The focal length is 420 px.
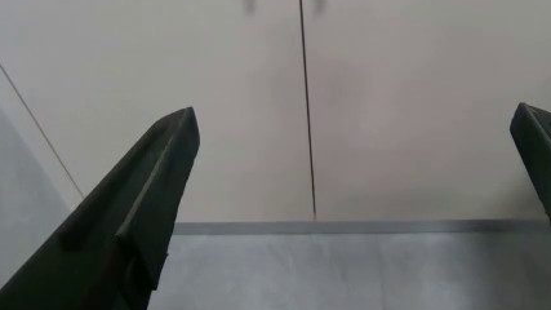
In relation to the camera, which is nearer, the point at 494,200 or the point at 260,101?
the point at 260,101

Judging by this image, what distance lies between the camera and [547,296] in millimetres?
756

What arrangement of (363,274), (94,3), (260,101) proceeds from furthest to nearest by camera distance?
1. (363,274)
2. (260,101)
3. (94,3)

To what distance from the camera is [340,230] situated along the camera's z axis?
90.1cm

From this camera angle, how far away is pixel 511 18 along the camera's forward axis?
482 millimetres

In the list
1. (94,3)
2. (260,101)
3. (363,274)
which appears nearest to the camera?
(94,3)

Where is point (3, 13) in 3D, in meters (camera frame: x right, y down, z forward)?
(-0.326, -0.171, 0.540)

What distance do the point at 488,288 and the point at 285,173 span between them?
1.519 ft

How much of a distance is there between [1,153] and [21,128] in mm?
44

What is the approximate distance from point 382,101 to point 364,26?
124 millimetres

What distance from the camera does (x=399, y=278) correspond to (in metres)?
0.827

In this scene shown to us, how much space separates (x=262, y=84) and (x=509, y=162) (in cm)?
42.0

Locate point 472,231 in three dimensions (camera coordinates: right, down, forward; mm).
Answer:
(425, 166, 868)

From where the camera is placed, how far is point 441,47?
520 millimetres

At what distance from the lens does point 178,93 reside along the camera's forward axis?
60.8cm

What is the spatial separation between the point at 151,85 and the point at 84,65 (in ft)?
0.285

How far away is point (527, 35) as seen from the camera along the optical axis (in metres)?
0.496

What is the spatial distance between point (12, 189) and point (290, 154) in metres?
0.422

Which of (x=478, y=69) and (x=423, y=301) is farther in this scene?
(x=423, y=301)

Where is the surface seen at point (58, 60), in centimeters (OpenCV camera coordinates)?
(-28.2, -12.5, 58.2)

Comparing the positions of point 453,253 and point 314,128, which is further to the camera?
point 453,253

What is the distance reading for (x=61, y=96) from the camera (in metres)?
0.626

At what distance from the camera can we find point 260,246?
3.014 ft
